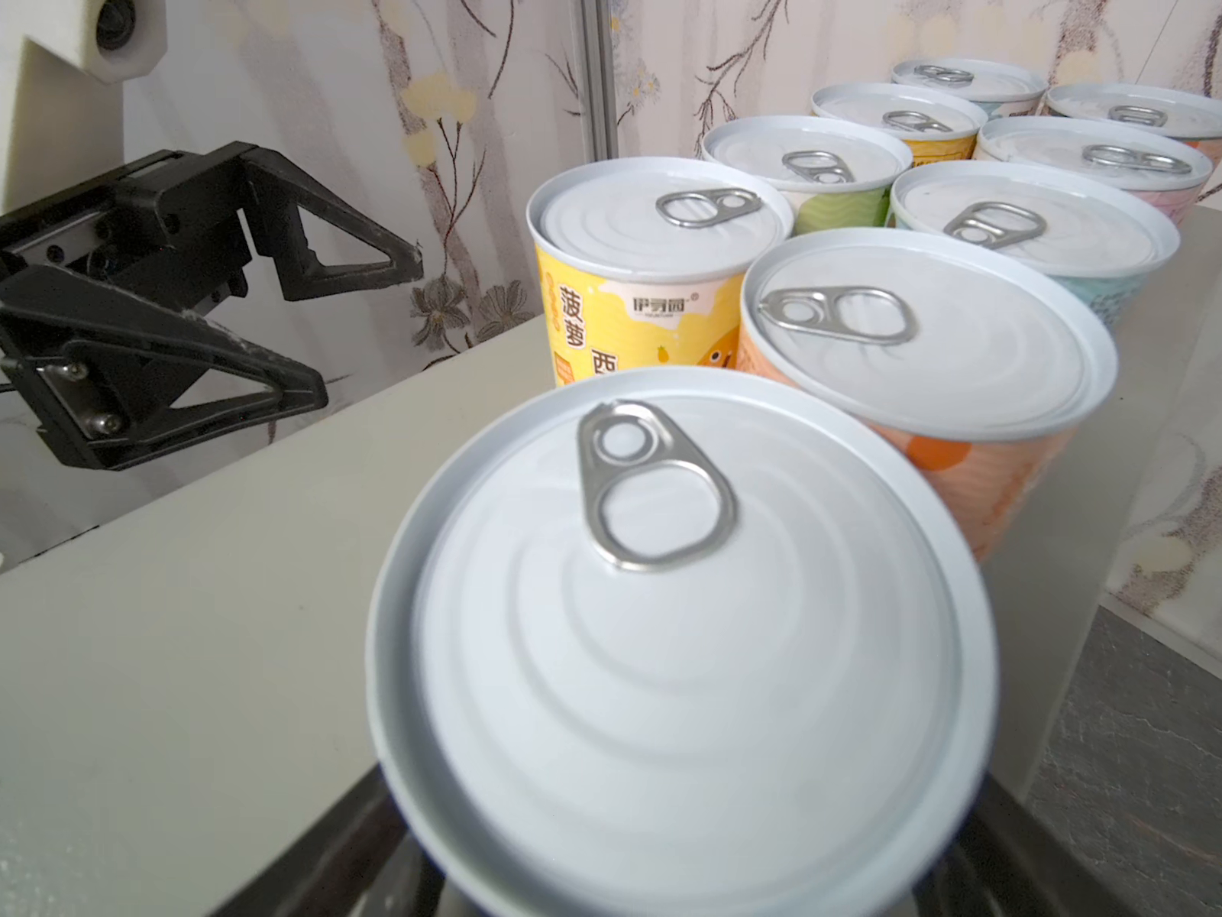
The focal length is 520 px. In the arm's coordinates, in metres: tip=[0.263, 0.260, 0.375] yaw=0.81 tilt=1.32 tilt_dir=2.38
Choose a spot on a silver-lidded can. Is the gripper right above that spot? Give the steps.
Silver-lidded can: at (682, 651)
Spot straight below the gripper: (668, 736)
Gap right in the image ≈ 0.002 m
Gap up in the image ≈ -0.006 m (measured parallel to the ground, though from here the point appears above the landing spot)
Image right, in the arm's axes = (cos(yaw), sin(yaw)) = (cos(0.81), sin(0.81)) = (0.689, 0.724)
Image up, in the arm's axes = (-sin(yaw), cos(yaw)) = (-0.724, 0.689)
Move = gap right × image right + gap up × image up = 0.002 × (0.689, 0.724) + (-0.006) × (-0.724, 0.689) = (0.006, -0.003) m
Target = tip + move = (0.263, 0.260) + (0.006, -0.003) = (0.269, 0.257) m
Distance to move = √(0.006² + (-0.003)²) = 0.007 m
Lined up (within 0.02 m)? 0.007 < 0.02, so yes
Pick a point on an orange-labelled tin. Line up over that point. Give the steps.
Orange-labelled tin: at (906, 326)
Spot straight below the gripper: (668, 736)
Gap right in the image ≈ 0.051 m
Gap up in the image ≈ 0.060 m
Image right, in the arm's axes = (cos(yaw), sin(yaw)) = (cos(0.81), sin(0.81)) = (0.689, 0.724)
Image up, in the arm's axes = (-sin(yaw), cos(yaw)) = (-0.724, 0.689)
Move = gap right × image right + gap up × image up = 0.051 × (0.689, 0.724) + 0.060 × (-0.724, 0.689) = (-0.008, 0.078) m
Target = tip + move = (0.263, 0.260) + (-0.008, 0.078) = (0.255, 0.338) m
Distance to move = √((-0.008)² + 0.078²) = 0.078 m
Already lined up (within 0.02 m)? 0.078 ≥ 0.02, so no
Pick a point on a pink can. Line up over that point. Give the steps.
Pink can: at (1125, 157)
Spot straight below the gripper: (668, 736)
Gap right in the image ≈ 0.170 m
Gap up in the image ≈ 0.171 m
Image right, in the arm's axes = (cos(yaw), sin(yaw)) = (cos(0.81), sin(0.81)) = (0.689, 0.724)
Image up, in the arm's axes = (-sin(yaw), cos(yaw)) = (-0.724, 0.689)
Move = gap right × image right + gap up × image up = 0.170 × (0.689, 0.724) + 0.171 × (-0.724, 0.689) = (-0.007, 0.241) m
Target = tip + move = (0.263, 0.260) + (-0.007, 0.241) = (0.256, 0.501) m
Distance to move = √((-0.007)² + 0.241²) = 0.241 m
Already lined up (within 0.02 m)? 0.241 ≥ 0.02, so no
